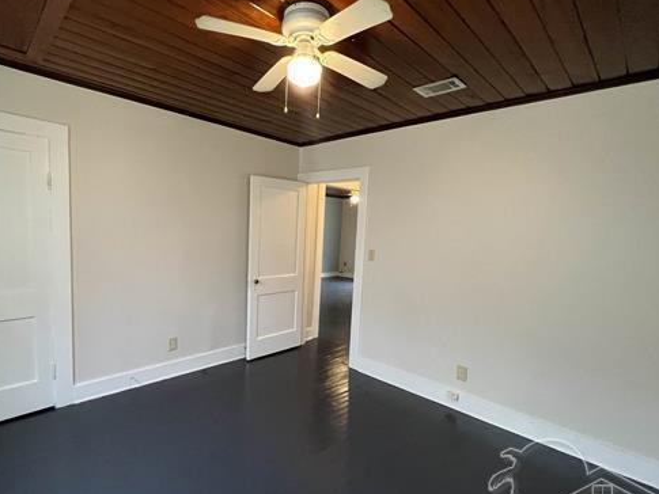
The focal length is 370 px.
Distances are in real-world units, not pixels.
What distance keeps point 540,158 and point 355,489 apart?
2.53 metres

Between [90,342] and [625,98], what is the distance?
4.12 m

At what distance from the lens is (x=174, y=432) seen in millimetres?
2441

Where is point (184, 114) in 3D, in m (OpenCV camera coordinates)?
(-1.32, -1.19, 3.24)

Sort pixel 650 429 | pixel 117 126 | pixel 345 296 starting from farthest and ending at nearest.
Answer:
1. pixel 345 296
2. pixel 117 126
3. pixel 650 429

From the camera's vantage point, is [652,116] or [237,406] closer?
[652,116]

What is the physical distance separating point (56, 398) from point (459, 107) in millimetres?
3888

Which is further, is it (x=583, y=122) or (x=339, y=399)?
(x=339, y=399)

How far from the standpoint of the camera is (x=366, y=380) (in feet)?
11.8

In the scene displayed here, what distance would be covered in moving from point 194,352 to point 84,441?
1.31 metres

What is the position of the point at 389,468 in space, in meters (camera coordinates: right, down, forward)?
(0.36, 1.39, 2.27)

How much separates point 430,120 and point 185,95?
2.06 m

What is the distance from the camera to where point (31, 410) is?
2474 millimetres

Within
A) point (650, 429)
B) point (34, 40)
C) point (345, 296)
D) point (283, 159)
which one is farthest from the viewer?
point (345, 296)

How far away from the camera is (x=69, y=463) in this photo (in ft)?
6.62

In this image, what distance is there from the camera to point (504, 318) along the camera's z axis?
2.93 m

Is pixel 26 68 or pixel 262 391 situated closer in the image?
pixel 26 68

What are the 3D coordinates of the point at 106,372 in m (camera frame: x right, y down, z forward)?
(-1.87, 1.05, 2.86)

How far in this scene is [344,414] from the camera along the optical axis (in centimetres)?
289

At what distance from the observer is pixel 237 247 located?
12.5 feet

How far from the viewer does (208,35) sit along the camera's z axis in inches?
76.8

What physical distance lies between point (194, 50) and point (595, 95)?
8.36ft

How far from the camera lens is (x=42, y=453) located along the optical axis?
6.82 feet
